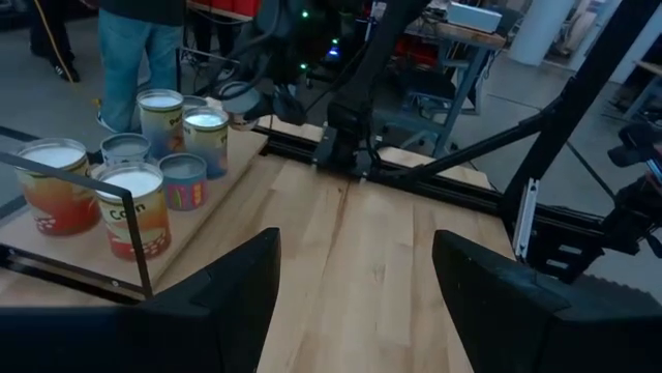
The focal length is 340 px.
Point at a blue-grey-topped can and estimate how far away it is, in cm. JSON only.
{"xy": [125, 146], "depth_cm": 49.2}
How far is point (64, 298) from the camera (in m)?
0.393
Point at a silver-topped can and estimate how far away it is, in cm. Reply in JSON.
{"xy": [205, 119], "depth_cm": 50.9}
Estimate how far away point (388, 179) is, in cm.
72.6
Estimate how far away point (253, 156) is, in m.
0.651
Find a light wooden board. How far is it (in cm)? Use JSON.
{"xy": [81, 250], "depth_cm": 39.9}
